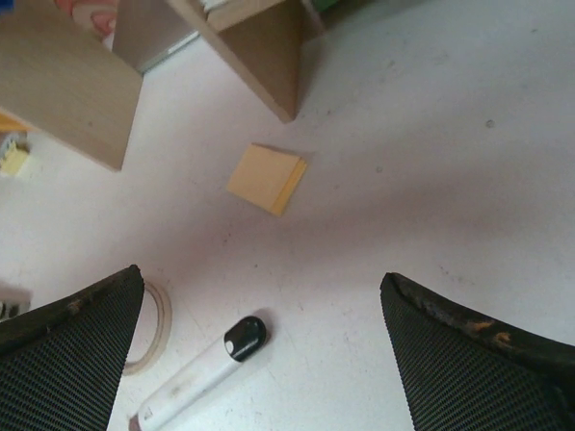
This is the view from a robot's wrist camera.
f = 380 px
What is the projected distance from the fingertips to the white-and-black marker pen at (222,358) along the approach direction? 3.1 centimeters
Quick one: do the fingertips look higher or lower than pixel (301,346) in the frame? higher
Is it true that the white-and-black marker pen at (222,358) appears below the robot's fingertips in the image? yes
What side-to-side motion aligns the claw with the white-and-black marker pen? left: 3.2 centimeters
